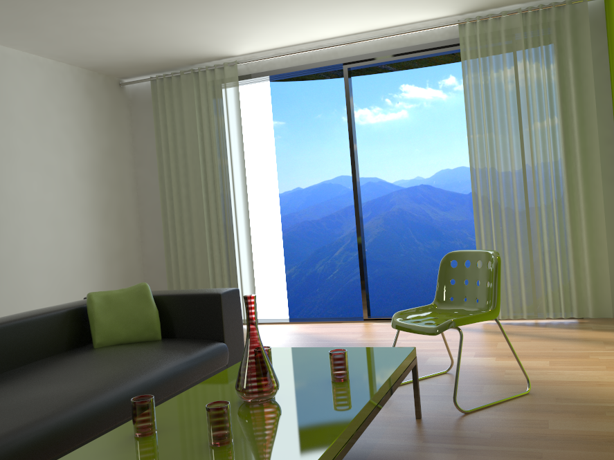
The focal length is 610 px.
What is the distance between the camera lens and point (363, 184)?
1190cm

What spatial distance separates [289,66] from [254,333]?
4090 mm

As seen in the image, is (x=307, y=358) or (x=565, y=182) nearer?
(x=307, y=358)

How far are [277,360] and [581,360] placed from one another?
2.02 meters

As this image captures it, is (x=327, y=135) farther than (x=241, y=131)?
Yes

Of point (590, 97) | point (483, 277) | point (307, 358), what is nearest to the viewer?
point (307, 358)

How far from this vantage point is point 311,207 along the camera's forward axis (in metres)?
11.9

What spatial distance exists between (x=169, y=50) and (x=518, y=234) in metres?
3.47

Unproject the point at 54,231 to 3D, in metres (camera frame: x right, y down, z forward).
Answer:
(-2.24, 0.01, 5.48)

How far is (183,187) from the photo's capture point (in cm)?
624

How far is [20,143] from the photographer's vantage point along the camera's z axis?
519cm

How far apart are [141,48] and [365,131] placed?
22.7 ft

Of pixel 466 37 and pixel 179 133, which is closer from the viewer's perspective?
pixel 466 37

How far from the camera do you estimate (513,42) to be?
16.5 feet

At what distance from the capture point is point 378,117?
1180 centimetres

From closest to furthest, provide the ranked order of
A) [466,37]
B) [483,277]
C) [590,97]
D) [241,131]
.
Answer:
[483,277], [590,97], [466,37], [241,131]

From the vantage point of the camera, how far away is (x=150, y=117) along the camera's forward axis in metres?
6.50

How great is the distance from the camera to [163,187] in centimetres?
637

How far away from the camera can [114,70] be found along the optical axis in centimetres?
610

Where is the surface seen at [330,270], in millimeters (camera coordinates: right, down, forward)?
(460, 782, 11982)

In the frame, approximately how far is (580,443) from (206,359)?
6.19 ft

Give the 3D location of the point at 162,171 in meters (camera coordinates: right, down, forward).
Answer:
(-1.49, -0.61, 6.36)

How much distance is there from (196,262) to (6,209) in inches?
72.5
